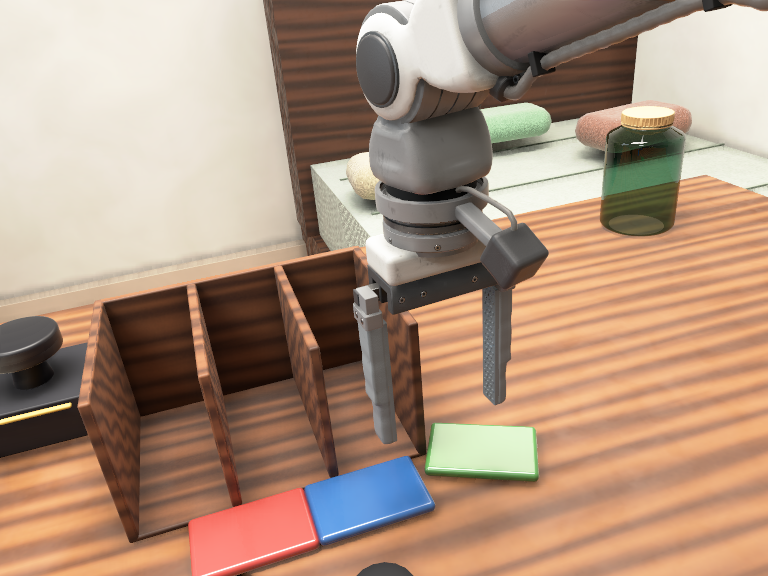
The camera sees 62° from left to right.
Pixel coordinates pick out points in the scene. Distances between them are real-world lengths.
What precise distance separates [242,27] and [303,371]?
2120mm

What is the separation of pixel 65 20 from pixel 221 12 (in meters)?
0.52

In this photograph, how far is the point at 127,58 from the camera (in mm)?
2260

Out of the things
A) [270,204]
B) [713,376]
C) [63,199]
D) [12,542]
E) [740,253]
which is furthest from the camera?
[270,204]

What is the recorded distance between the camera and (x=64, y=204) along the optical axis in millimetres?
2397

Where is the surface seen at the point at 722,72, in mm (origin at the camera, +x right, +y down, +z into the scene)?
(1111, -707, 2105)

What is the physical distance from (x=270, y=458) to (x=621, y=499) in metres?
0.28

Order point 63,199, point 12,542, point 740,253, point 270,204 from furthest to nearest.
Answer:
point 270,204 > point 63,199 > point 740,253 > point 12,542

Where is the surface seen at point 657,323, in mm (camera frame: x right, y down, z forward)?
(293, 38, 687)

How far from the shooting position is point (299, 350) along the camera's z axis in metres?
0.52

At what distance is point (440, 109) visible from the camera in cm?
35.0

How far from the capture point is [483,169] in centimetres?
37.5

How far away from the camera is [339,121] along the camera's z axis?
2329 millimetres

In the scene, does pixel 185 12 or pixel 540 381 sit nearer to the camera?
pixel 540 381

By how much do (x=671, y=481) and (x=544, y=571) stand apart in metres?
0.13

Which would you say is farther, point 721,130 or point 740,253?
point 721,130

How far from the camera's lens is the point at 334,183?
2151 millimetres

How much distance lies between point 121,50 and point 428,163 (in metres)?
2.25

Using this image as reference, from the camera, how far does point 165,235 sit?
2.56 m

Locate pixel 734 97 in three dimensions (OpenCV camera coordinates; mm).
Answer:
(1138, -618, 2081)

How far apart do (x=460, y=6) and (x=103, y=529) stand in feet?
1.48

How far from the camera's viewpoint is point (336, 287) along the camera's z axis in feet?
2.02

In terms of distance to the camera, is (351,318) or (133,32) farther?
(133,32)
